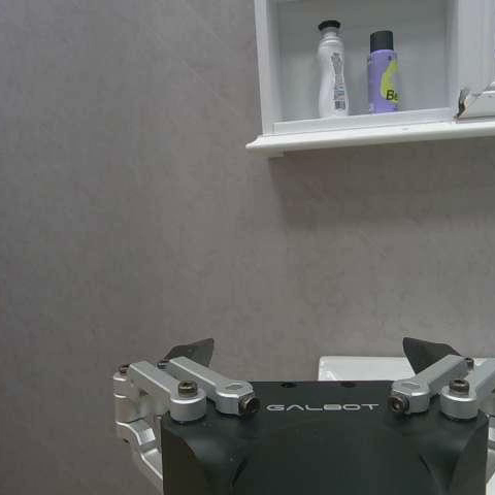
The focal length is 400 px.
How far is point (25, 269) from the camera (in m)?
0.84
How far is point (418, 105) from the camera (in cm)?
64.5
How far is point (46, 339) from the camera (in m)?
0.86
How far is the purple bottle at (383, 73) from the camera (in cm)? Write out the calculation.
True span ≈ 11.6 cm
Edge pixels: (383, 31), (383, 111)
Apparent span = 111 − 31 = 80 px
Depth = focal length × true span ÷ apparent span = 400 × 11.6 ÷ 80 = 58.0 cm
